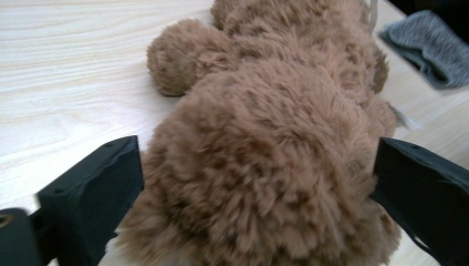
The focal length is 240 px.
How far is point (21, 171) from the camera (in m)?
0.17
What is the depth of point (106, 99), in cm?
21.5
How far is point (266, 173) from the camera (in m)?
0.09
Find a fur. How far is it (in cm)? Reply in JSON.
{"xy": [252, 200], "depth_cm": 8.6}
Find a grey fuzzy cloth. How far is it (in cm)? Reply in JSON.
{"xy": [420, 37], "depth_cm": 41.0}
